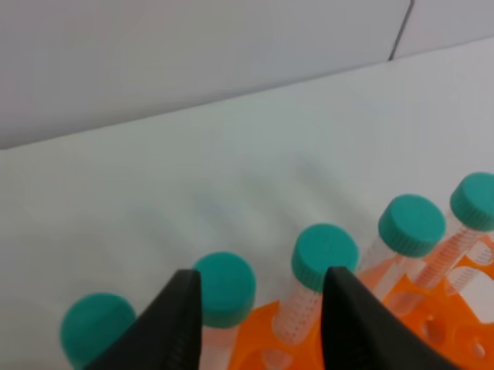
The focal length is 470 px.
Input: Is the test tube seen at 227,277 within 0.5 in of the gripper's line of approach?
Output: no
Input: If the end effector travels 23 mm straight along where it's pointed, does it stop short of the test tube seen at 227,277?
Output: yes
